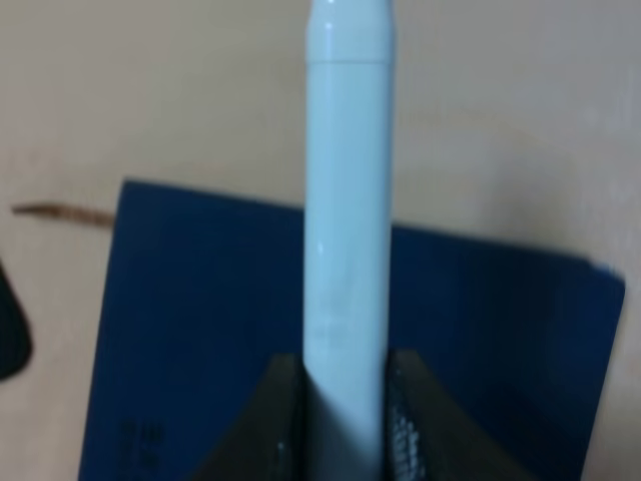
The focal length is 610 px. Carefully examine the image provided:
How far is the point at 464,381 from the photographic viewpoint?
0.259m

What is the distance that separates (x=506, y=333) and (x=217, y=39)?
173mm

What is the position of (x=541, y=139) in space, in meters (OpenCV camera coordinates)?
(0.094, -0.044, 0.264)

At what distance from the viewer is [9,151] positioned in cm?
26.4

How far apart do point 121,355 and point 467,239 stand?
0.153m

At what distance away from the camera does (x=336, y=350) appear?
0.369ft

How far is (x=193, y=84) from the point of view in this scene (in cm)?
26.1

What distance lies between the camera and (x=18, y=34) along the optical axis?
25.8 centimetres

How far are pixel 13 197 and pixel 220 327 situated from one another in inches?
4.19

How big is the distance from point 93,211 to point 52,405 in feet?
0.295

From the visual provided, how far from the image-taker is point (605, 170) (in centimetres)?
26.5

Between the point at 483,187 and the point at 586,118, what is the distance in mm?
52

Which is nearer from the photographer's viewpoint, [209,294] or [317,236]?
[317,236]

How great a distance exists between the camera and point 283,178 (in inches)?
10.43

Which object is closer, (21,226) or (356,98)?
(356,98)

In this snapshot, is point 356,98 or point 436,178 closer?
point 356,98

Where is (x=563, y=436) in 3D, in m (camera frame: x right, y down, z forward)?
(0.103, 0.083, 0.263)

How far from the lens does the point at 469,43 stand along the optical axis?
259 millimetres

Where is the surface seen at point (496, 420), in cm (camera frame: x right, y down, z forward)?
(7.4, 7.6, 26.2)

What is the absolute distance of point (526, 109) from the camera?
0.860ft

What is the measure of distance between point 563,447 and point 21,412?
239 mm
